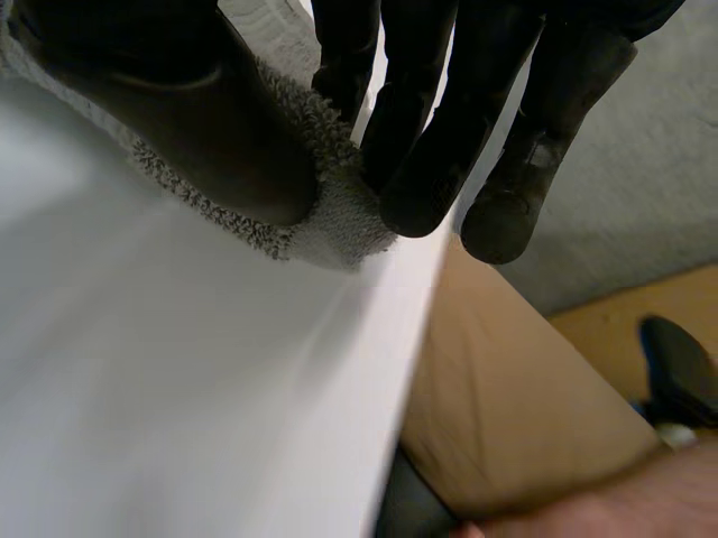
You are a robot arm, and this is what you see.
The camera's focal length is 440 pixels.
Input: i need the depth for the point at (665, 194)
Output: It's about 71.8 cm away.
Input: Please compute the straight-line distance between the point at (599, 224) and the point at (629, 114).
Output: About 20.6 cm apart.
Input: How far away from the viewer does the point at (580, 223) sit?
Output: The camera is 80.1 cm from the point at (580, 223).
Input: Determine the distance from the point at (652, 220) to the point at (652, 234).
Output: About 3.2 cm.
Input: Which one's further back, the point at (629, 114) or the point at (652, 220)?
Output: The point at (652, 220) is the farther one.
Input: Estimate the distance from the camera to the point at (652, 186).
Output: 71.7 cm, roughly.
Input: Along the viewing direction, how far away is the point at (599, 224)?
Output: Roughly 79.1 cm from the viewpoint.
